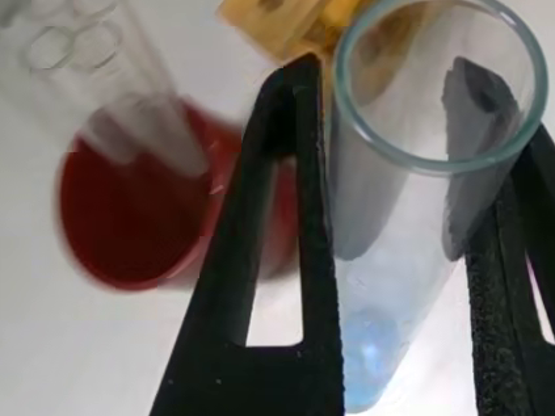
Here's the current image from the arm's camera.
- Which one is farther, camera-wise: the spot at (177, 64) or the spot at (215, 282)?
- the spot at (177, 64)
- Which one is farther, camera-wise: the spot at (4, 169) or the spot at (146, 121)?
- the spot at (4, 169)
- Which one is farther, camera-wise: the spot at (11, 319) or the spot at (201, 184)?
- the spot at (11, 319)
